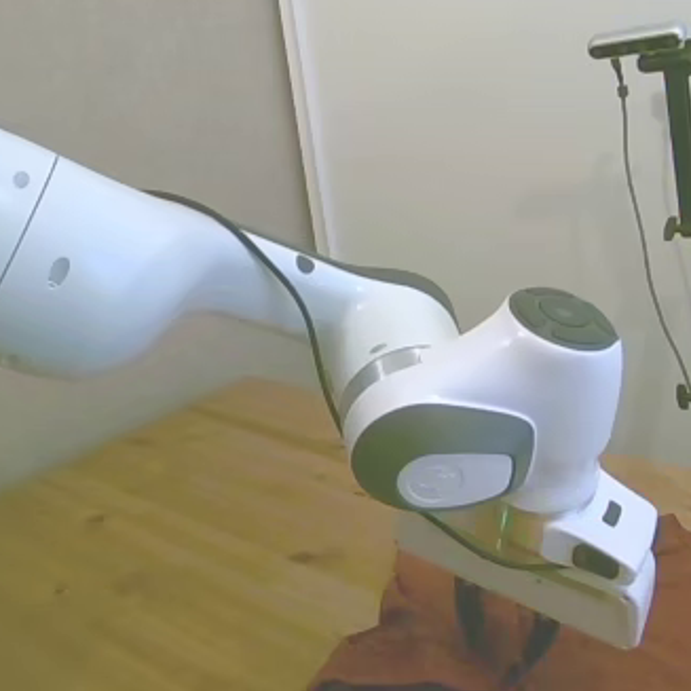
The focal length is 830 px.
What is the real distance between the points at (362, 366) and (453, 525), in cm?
17.4
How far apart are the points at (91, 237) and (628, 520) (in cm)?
39.4
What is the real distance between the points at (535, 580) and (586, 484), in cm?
10.5
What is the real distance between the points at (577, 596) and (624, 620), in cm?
3.4
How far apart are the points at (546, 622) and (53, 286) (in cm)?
44.8
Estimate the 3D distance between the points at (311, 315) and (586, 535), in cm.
23.2
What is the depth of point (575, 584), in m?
0.588
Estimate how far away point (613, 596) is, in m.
0.572
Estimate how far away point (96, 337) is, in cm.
39.9
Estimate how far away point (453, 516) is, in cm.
61.4
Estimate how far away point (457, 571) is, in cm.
64.1
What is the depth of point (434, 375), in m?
0.492
